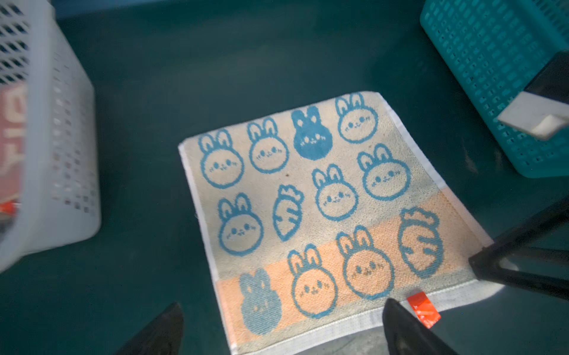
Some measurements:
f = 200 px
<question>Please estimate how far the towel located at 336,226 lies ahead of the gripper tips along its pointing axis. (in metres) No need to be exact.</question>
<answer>0.12 metres.</answer>
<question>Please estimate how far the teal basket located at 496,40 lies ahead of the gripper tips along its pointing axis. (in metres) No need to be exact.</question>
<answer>0.21 metres.</answer>
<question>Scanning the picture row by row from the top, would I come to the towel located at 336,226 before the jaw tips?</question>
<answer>Yes.</answer>
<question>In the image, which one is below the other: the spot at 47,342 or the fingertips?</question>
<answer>In the image, the spot at 47,342 is below the fingertips.</answer>
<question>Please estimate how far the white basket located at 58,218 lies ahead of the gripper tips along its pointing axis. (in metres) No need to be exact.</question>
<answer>0.07 metres.</answer>
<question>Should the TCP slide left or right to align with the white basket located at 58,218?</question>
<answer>Left!</answer>
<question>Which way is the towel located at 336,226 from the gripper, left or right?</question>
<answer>I'm going with right.</answer>
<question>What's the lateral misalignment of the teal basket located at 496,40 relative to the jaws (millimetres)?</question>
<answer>From here, 250 millimetres to the right.</answer>
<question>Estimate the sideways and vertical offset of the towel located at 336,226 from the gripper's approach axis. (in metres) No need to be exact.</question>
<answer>Move 0.07 metres to the right and 0.06 metres down.</answer>
